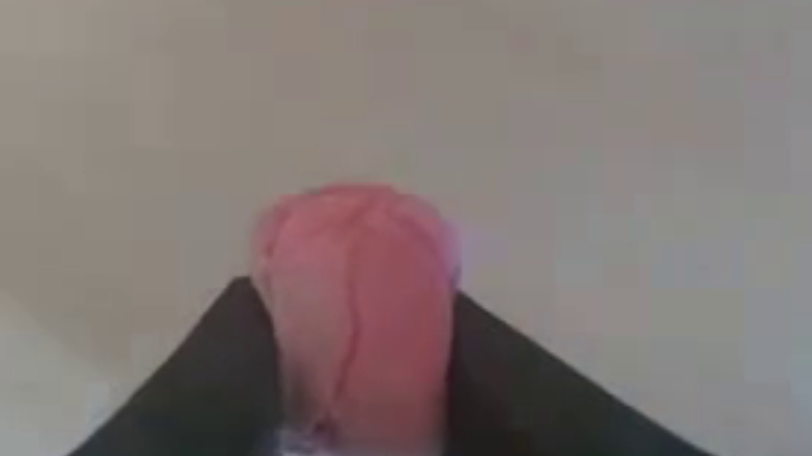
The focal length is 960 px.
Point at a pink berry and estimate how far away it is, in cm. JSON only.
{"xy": [357, 313], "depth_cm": 9.0}
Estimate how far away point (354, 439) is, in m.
0.088
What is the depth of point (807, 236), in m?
0.167
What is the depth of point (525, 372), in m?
0.078
